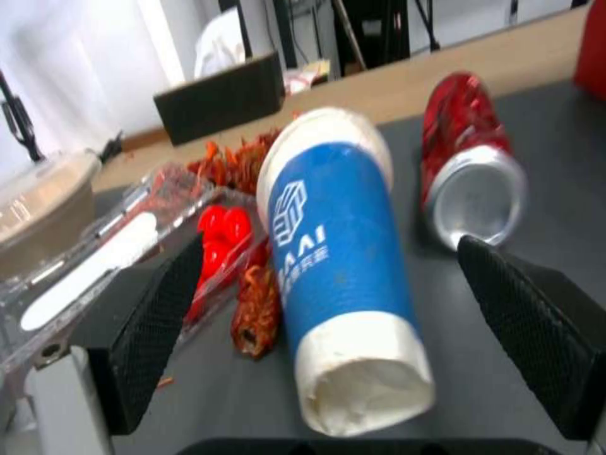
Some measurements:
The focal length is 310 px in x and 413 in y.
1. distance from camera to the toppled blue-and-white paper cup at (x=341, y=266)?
Around 0.133 m
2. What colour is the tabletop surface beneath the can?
The surface beneath the can is dark grey.
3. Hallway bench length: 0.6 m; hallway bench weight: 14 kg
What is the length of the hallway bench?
0.6 m
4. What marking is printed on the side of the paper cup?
It has a white geometric logo with lettering beneath it.
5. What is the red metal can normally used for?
It is normally used to hold a drink.
